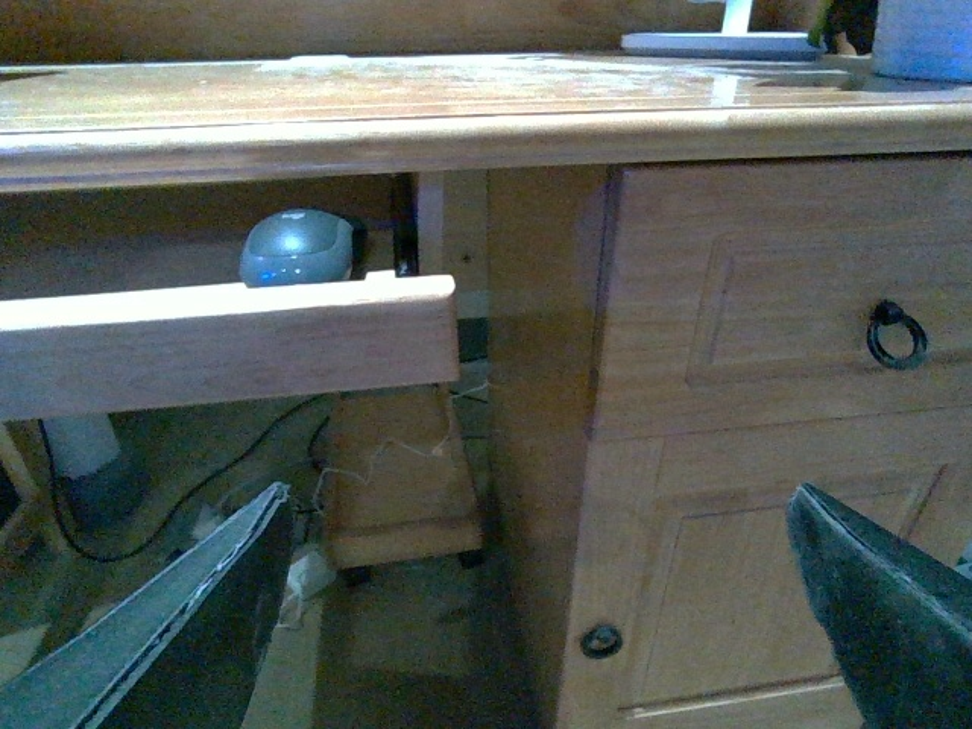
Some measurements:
If the hand sits mid-frame, which side of it, left or right, has more room to spare because of the mouse at (301,243)?
A: left
B: right
B
Would nudging the mouse at (301,243) a little to the left in the camera's view make the gap between the mouse at (301,243) and the gripper smaller or larger?
A: larger
B: smaller
A
Is the drawer at (747,272) closer to the image's left edge than to its right edge?
A: yes
B: no
B
